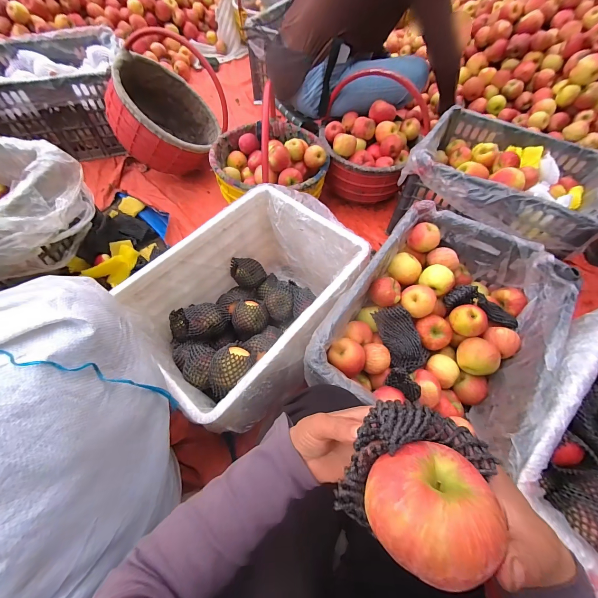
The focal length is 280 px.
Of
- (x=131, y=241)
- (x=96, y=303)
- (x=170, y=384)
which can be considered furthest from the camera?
(x=131, y=241)

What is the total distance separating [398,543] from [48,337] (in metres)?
0.357

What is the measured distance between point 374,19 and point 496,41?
730mm

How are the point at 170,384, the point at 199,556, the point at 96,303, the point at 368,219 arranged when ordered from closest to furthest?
the point at 199,556 → the point at 96,303 → the point at 170,384 → the point at 368,219

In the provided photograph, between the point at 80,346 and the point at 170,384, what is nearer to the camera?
the point at 80,346

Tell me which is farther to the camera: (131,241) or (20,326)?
(131,241)

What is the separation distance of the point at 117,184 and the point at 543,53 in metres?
1.854

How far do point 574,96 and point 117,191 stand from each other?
179.6 cm

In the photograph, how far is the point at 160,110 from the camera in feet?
3.881

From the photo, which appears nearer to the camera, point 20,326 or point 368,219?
point 20,326

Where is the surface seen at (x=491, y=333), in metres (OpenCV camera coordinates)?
(0.403, 0.072, 0.591)

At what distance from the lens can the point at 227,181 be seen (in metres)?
0.893

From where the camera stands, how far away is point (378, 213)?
1092 millimetres

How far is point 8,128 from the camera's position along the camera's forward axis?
106.2 cm

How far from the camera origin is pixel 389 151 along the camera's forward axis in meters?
0.960

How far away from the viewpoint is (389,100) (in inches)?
40.73

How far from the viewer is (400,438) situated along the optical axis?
7.10 inches

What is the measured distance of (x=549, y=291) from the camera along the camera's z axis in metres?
0.612

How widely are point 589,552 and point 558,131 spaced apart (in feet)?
4.552

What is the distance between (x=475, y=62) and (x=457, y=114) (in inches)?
28.55

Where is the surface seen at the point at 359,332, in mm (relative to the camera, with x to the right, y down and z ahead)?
(128, 72, 603)

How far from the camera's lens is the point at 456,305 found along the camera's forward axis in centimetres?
61.3

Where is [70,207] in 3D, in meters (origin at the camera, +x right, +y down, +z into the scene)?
(-0.602, -0.242, 0.744)
